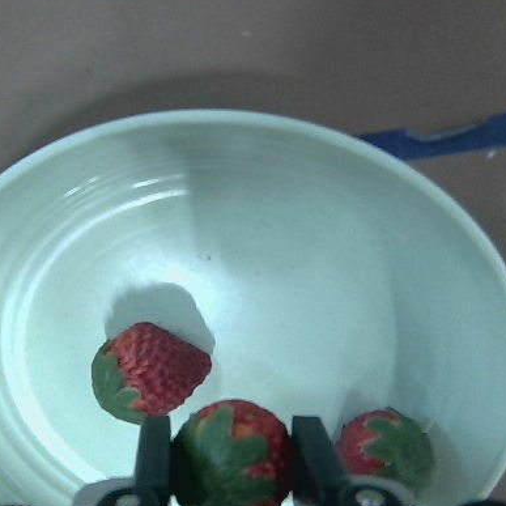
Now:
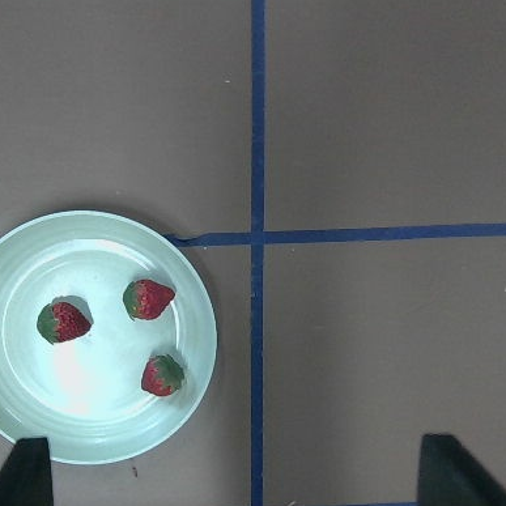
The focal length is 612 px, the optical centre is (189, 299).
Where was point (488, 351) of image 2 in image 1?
out of view
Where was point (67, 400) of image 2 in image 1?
hidden
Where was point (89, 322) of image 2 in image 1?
[206, 352]
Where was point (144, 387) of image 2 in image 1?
hidden
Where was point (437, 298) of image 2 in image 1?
out of view
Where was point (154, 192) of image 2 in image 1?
[349, 15]
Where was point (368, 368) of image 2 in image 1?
out of view
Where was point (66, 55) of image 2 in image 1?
out of view
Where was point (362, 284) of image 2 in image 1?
out of view
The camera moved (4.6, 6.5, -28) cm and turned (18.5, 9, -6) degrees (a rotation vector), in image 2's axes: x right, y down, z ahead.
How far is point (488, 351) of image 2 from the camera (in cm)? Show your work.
In image 1: out of view, so can't triangulate
Estimated depth ≈ 49.5 cm
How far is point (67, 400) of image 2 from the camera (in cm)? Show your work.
In image 1: hidden, so can't triangulate
Estimated depth ≈ 48.4 cm
